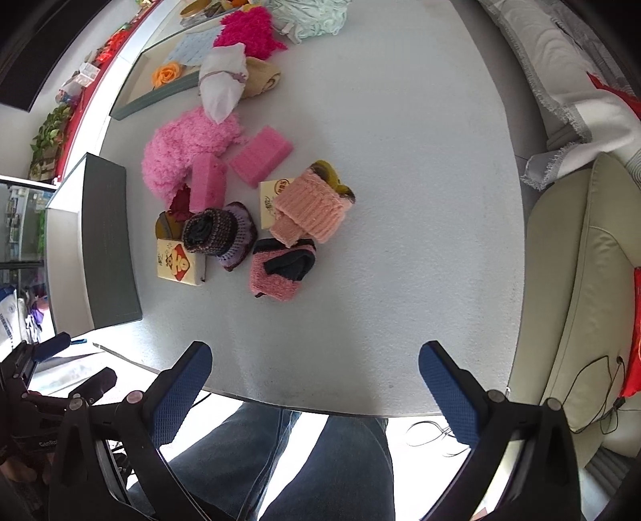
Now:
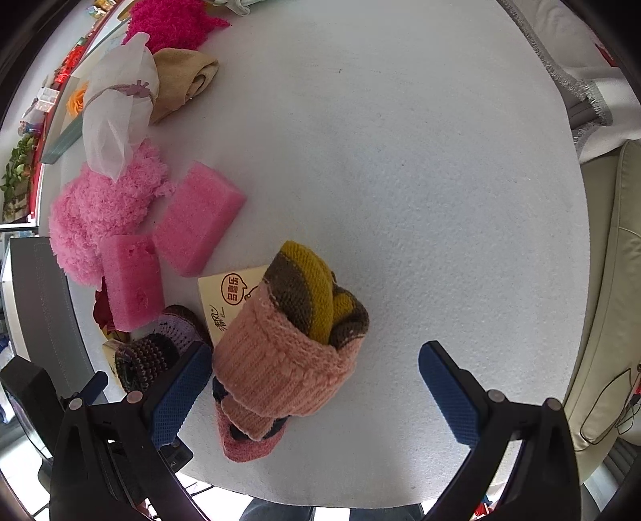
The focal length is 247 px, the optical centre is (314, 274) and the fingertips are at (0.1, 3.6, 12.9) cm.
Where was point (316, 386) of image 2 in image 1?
[328, 206]
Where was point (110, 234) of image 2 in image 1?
[203, 153]
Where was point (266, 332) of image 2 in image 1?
[307, 180]
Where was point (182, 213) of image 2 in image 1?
[255, 150]
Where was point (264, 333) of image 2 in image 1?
[306, 180]
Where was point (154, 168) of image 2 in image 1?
[237, 125]
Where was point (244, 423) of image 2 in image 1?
[284, 232]
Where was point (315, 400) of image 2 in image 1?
[326, 219]
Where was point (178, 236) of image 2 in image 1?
[250, 161]
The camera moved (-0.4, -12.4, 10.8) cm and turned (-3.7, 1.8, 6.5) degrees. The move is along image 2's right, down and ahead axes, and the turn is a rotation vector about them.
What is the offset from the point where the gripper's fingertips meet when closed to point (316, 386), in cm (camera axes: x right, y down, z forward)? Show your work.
In image 1: (328, 206)
Lens distortion: small
With the camera's turn undone = (328, 206) rotated by (3.7, -1.8, -6.5) degrees = (312, 188)
Disparity in y = 188 - 386 = -198 px
Pixels from centre = 188 - 274 = -86 px
Depth = (focal length · move down - pixels from centre · move ahead) / disparity = (247 · (-12.4) - (-86) · 10.8) / (-198) = (-3062.8 - (-928.8)) / (-198) = -2134 / (-198) = 10.8 cm
Right of the camera ≈ 0.1 cm
Down from the camera ≈ 5.3 cm
From the fingertips = (right, down, depth) - fingertips = (0.1, 5.3, 10.8) - (0.1, 3.6, 12.9) = (0.0, 1.7, -2.1) cm
Would the fingertips close on that exact spot? maybe
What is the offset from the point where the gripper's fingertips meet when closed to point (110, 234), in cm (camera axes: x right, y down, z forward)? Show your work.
In image 1: (203, 153)
Lens distortion: too large to triangulate
Estimated depth ≈ 15.3 cm
Right of the camera ≈ -17.1 cm
Down from the camera ≈ -3.3 cm
From the fingertips = (right, down, depth) - fingertips = (-17.1, -3.3, 15.3) - (0.1, 3.6, 12.9) = (-17.2, -6.9, 2.4) cm
Would the fingertips close on that exact spot? no
